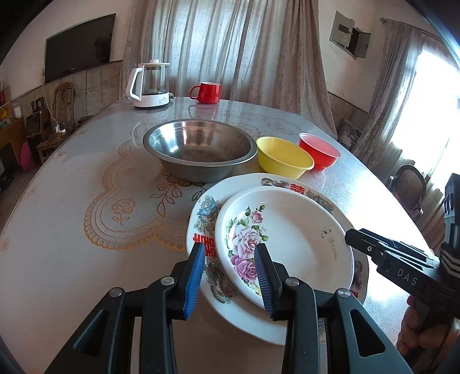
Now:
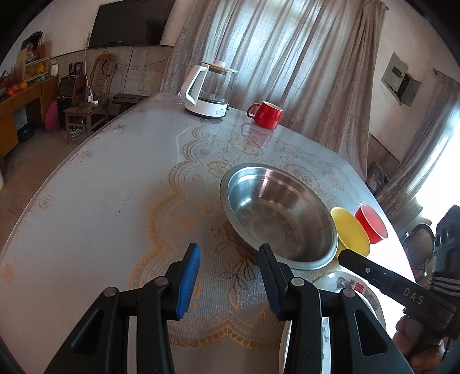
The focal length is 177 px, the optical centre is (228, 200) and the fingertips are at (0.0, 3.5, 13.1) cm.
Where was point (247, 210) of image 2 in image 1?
[178, 155]
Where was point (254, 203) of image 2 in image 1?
[184, 150]
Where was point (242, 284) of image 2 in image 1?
[169, 200]
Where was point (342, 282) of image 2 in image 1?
[270, 183]
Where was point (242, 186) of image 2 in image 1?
[167, 139]
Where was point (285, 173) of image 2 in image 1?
[198, 119]
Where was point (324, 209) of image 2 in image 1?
[239, 131]
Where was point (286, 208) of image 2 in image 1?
[209, 145]
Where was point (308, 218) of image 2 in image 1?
[228, 144]
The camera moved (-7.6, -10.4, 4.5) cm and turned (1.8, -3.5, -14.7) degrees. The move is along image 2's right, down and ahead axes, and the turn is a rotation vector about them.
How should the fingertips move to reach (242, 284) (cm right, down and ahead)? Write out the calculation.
In image 1: (169, 200)
Lens distortion: too large to triangulate
Estimated depth ~ 18.0 cm
Right of the camera ~ 1.5 cm
Down from the camera ~ 9.2 cm
Offset = (right, down, depth) - fingertips = (1.5, 9.2, 18.0) - (0.0, 3.5, 13.1) = (1.5, 5.7, 4.9) cm
Is that point where the fingertips would close? no
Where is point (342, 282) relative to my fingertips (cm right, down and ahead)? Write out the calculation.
In image 1: (270, 183)
Lens distortion: too large to triangulate
Estimated depth ~ 17.4 cm
Right of the camera ~ 14.6 cm
Down from the camera ~ 10.4 cm
Offset = (right, down, depth) - fingertips = (14.6, 10.4, 17.4) - (0.0, 3.5, 13.1) = (14.6, 6.9, 4.3) cm
Is that point where the fingertips would close? no
